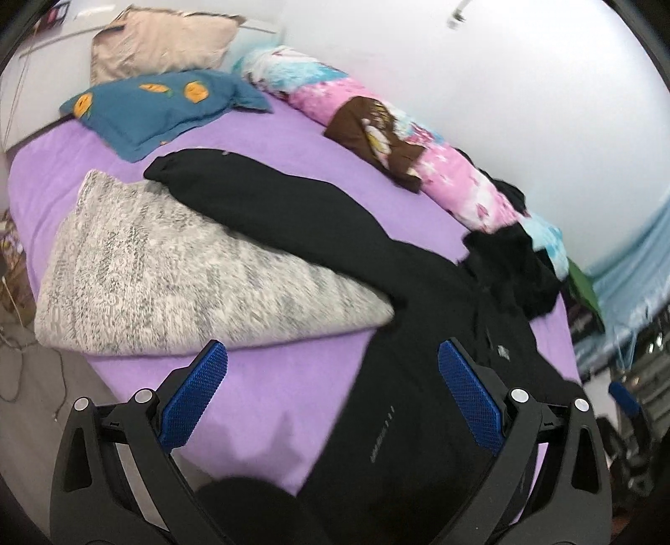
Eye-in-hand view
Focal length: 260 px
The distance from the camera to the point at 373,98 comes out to 900 mm.
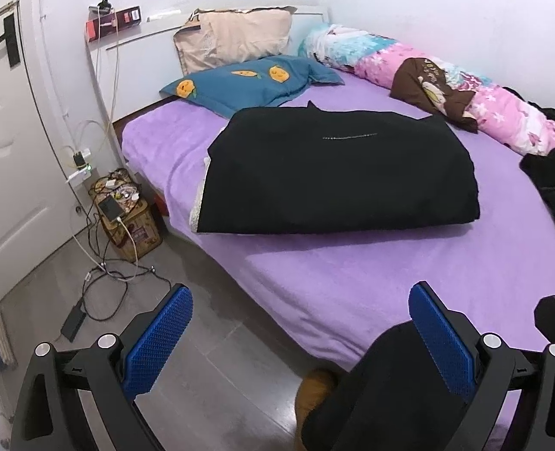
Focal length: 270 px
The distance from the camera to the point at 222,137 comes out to 494 mm.
